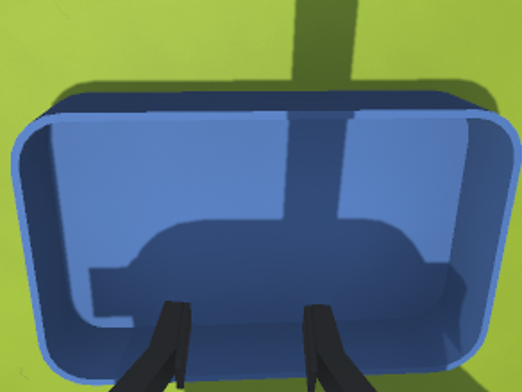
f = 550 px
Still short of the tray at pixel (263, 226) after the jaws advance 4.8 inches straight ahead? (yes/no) no
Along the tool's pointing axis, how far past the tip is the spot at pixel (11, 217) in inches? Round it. 2 inches
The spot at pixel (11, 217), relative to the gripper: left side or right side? left
